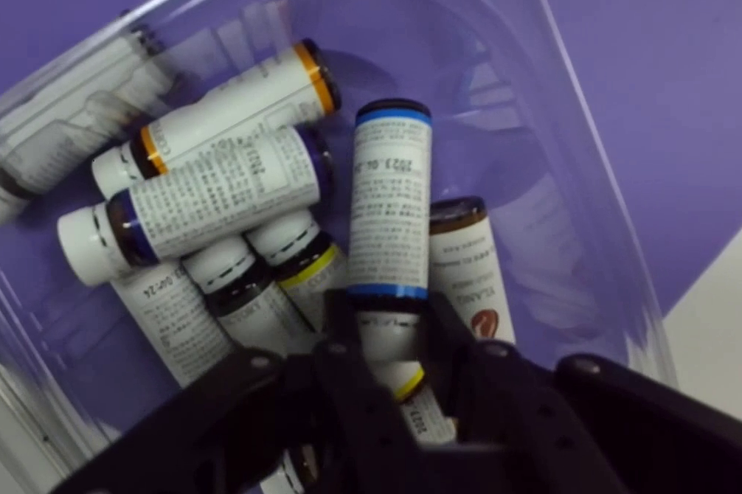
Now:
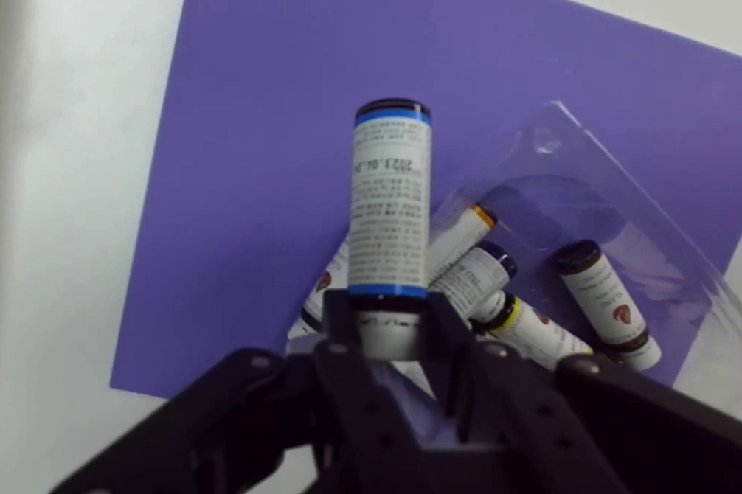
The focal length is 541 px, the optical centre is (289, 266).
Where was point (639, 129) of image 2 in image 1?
[602, 55]
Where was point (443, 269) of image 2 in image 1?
[223, 143]
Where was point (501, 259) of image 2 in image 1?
[314, 152]
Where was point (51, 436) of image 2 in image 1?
out of view
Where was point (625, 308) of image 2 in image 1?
[492, 317]
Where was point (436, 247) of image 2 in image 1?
[224, 103]
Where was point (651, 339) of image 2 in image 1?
hidden
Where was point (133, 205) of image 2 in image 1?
out of view
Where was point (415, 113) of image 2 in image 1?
moved
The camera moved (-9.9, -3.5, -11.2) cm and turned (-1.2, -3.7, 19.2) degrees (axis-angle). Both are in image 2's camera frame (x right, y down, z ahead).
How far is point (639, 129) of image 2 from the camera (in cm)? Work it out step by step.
Same point in image 1: (602, 55)
Lens distortion: small
With the camera's turn undone = (602, 55) rotated by (1.2, 3.7, -19.2) degrees = (559, -68)
Disparity in y = -68 − 129 = -197 px
Pixels from centre = -68 − 266 = -334 px
Depth = (focal length × move down − pixels from centre × move ahead) ÷ disparity = (541 × (-3.5) − (-334) × (-11.2)) ÷ (-197) = (-1893.5 − 3740.8) ÷ (-197) = -5634.3 ÷ (-197) = 28.6 cm
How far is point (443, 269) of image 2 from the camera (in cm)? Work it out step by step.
Same point in image 1: (223, 143)
Lens distortion: small
With the camera's turn undone = (223, 143) rotated by (1.2, 3.7, -19.2) degrees = (219, 155)
Disparity in x = 219 − 443 = -224 px
Pixels from centre = 219 − 289 = -70 px
Depth = (focal length × move right − pixels from centre × move ahead) ÷ disparity = (541 × (-9.9) − (-70) × (-11.2)) ÷ (-224) = (-5355.9 − 784) ÷ (-224) = -6139.9 ÷ (-224) = 27.4 cm
